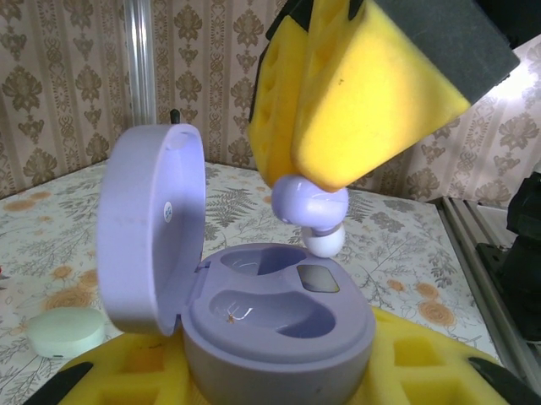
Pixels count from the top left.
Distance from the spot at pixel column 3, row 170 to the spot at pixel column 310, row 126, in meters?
about 0.640 meters
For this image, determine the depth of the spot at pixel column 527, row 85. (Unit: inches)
about 23.5 inches
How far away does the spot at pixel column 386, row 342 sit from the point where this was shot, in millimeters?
about 65 millimeters
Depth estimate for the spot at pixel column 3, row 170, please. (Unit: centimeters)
about 53.2 centimeters
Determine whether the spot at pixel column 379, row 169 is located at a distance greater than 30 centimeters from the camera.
yes
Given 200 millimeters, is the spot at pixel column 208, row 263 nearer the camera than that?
yes
